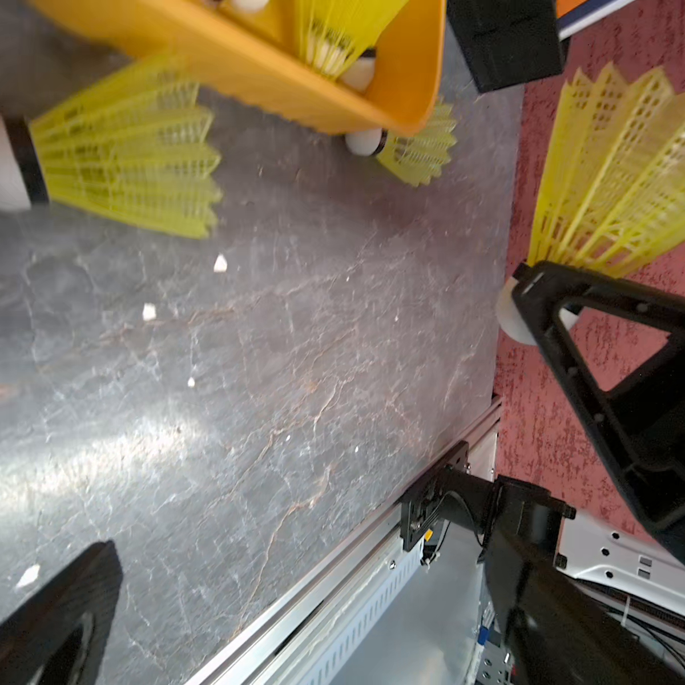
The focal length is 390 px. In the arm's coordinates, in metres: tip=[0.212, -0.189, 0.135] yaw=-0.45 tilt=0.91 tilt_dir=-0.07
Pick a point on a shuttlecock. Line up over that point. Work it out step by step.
Shuttlecock: pixel (639, 177)
Spot straight below the gripper: (94, 426)
Error right in the picture ~ 0.088 m
Error up in the picture ~ 0.090 m
Picture right, in the arm's axes = (cos(yaw), sin(yaw)) = (cos(-0.45), sin(-0.45)) = (0.900, -0.435)
Picture up, in the arm's axes = (-sin(yaw), cos(yaw)) = (0.435, 0.900)
Move = error right * picture right + error up * picture up = 0.088 * (0.900, -0.435) + 0.090 * (0.435, 0.900) = (0.118, 0.043) m
Target = tip + move = (0.212, -0.189) + (0.118, 0.043) = (0.330, -0.146) m
Length of the move = sqrt(0.118**2 + 0.043**2) = 0.126 m
Lined up before the move (within 0.02 m)? 0.126 >= 0.02, so no
